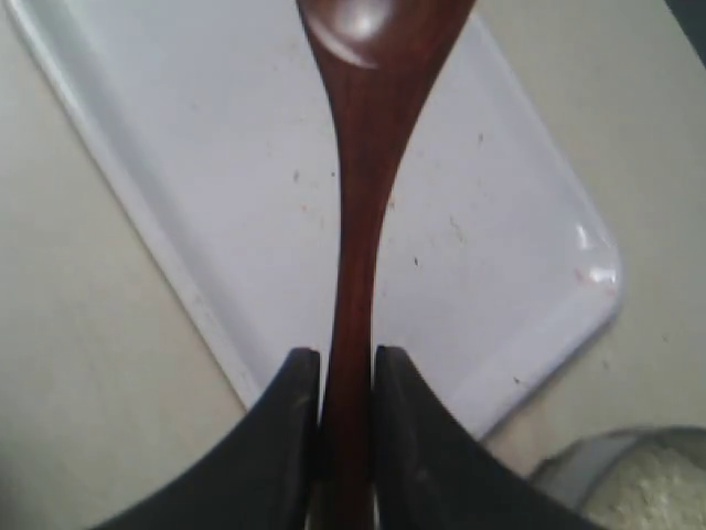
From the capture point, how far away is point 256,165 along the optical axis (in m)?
0.216

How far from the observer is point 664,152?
324 mm

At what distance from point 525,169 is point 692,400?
148 mm

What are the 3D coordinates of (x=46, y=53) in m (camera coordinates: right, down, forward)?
(-0.108, -0.067, 0.194)

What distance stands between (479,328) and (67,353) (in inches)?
6.28

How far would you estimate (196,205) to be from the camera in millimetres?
203

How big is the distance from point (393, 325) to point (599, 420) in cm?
11.5

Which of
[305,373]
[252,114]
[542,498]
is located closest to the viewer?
[542,498]

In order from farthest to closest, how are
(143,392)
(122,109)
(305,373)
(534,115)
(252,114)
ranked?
1. (534,115)
2. (252,114)
3. (122,109)
4. (143,392)
5. (305,373)

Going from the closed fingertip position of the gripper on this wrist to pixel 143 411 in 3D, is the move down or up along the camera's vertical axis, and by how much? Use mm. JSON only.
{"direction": "down", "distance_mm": 23}

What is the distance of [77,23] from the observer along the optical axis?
8.02 inches

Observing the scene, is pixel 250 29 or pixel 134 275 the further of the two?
pixel 250 29

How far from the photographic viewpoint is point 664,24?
0.360m

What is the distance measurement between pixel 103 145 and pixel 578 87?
25.1 centimetres

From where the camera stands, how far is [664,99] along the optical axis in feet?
1.110

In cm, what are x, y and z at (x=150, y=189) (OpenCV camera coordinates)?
(-7.2, -1.9, 19.7)

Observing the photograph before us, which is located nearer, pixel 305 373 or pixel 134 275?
pixel 305 373

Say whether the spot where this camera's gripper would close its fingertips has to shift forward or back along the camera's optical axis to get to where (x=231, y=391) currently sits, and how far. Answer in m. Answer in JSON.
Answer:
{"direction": "forward", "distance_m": 0.072}

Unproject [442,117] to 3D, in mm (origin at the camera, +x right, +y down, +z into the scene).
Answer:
(44, -60, 261)

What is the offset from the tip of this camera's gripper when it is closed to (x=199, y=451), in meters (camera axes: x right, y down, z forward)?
(-0.050, 0.038, 0.063)

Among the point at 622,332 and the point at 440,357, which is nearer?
the point at 440,357

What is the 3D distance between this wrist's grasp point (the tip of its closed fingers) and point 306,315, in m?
0.089

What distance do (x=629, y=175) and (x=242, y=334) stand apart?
0.235 meters

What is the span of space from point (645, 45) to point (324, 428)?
35.0 centimetres

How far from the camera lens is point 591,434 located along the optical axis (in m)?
0.251

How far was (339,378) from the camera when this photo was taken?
0.097 meters

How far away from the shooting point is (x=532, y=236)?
263 mm
